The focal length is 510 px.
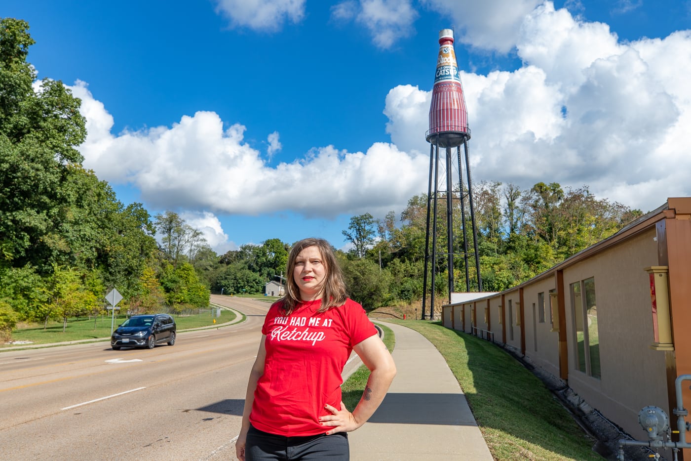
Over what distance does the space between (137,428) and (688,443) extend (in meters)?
6.82

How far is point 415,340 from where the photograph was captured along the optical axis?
2067cm

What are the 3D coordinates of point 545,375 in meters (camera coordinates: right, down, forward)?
(5.45, 3.96, 14.02)

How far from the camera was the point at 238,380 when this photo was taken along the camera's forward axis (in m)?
12.2

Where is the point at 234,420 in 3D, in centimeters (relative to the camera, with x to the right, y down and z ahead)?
(-173, 296, 800)

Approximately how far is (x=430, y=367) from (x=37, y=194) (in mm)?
22748

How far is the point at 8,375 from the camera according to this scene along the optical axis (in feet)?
42.1

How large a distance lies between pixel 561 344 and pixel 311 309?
35.2 ft

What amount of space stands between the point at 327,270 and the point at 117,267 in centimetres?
5340

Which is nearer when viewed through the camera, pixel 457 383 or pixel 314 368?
pixel 314 368

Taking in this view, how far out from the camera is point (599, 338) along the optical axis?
9.15 m

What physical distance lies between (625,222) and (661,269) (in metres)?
48.1

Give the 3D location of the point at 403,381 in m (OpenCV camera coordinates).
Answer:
(1.16, 3.01, 10.29)

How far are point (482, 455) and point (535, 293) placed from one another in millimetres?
10607

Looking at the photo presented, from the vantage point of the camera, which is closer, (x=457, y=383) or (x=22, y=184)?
(x=457, y=383)

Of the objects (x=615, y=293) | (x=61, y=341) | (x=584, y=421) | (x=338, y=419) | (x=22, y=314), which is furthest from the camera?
(x=22, y=314)

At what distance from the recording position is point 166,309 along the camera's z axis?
182ft

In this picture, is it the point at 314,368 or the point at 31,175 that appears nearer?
the point at 314,368

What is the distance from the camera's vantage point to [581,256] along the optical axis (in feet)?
31.8

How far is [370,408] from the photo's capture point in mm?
2619

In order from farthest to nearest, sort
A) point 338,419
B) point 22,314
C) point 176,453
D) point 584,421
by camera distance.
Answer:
point 22,314, point 584,421, point 176,453, point 338,419

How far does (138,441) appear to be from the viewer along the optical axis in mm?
6684

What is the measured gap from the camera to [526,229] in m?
56.9
